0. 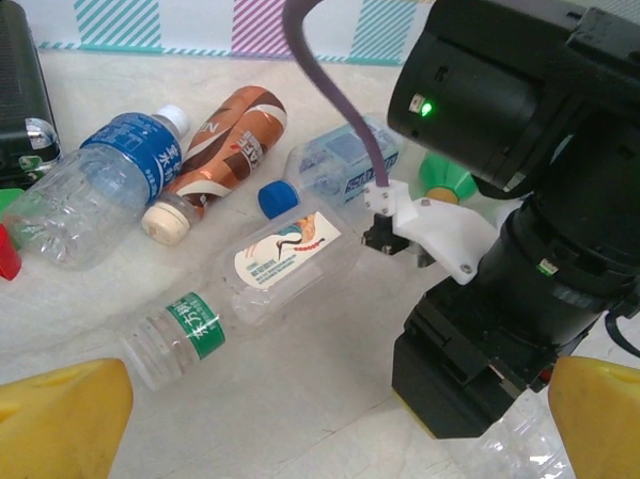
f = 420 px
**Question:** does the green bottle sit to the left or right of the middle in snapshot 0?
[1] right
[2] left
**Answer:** 1

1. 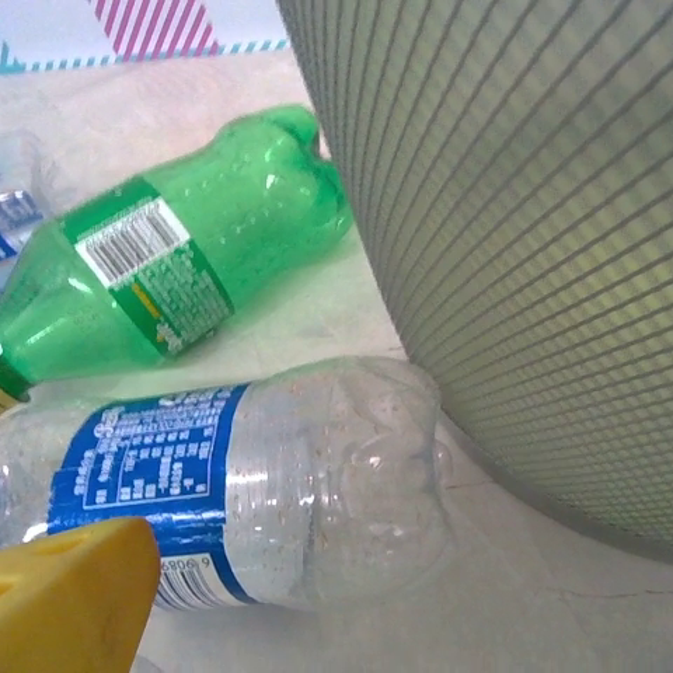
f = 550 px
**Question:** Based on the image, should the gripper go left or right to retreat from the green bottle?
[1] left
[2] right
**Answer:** 2

